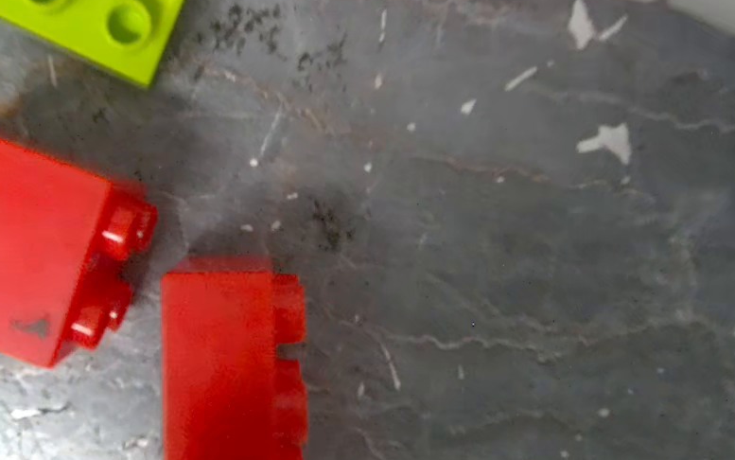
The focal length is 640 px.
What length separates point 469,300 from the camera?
0.475 ft

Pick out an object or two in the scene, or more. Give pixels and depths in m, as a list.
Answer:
- long red brick (231, 365): 0.107 m

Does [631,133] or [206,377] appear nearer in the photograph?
[206,377]

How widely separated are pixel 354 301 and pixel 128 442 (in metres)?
0.056

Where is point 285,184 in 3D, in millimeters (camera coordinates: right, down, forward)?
(-19, -10, 138)

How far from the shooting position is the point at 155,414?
0.447ft

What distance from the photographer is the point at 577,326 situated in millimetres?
148

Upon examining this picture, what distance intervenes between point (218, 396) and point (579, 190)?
87 millimetres

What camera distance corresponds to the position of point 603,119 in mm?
147

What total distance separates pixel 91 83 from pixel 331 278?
0.066 meters

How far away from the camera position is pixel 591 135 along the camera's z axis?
0.146 meters

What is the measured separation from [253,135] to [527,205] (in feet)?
0.200

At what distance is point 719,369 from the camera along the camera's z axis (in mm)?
153

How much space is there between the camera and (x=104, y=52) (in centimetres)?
11.1

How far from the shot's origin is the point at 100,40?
11.0 cm

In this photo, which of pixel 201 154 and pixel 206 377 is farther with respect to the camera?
pixel 201 154

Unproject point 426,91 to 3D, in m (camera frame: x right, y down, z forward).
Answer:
(0.012, -0.029, 0.141)
